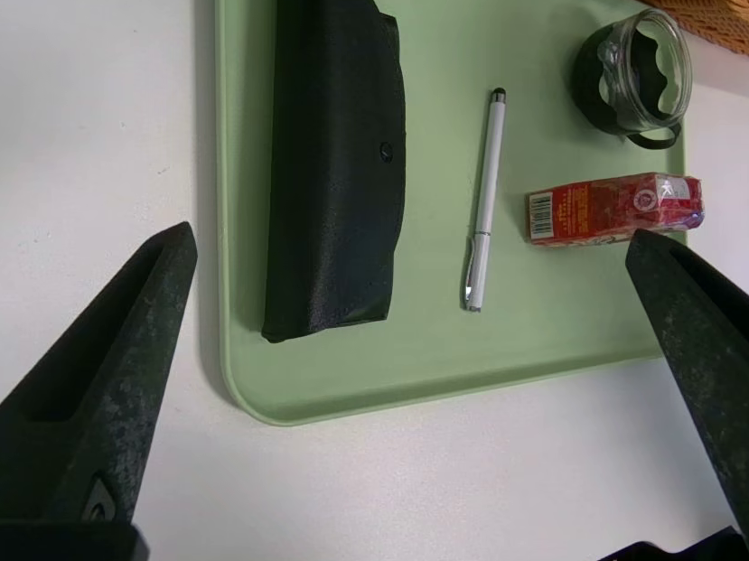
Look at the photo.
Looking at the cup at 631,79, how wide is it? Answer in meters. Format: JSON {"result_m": 0.083}
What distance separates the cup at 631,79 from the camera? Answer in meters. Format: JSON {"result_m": 0.367}
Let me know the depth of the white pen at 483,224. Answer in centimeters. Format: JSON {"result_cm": 34.8}
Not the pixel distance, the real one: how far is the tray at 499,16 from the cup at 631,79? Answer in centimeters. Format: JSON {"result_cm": 9.3}
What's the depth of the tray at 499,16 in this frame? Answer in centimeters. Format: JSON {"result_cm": 36.9}
